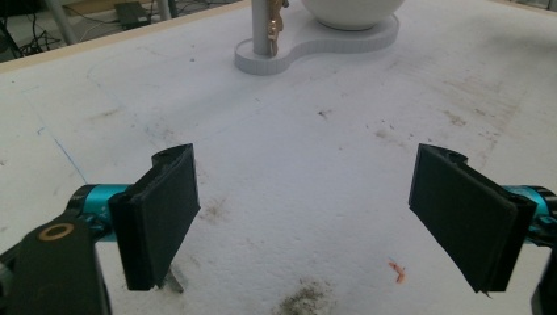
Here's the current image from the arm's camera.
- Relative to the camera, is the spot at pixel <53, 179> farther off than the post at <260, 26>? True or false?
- False
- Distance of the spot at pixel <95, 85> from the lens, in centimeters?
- The camera is 26.5 cm from the spot at pixel <95, 85>.
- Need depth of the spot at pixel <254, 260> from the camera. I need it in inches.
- That's 6.0 in.
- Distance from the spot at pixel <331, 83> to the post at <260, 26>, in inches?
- My estimate is 3.5 in.
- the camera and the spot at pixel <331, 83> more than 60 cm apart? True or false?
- False
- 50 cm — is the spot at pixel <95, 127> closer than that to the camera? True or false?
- True
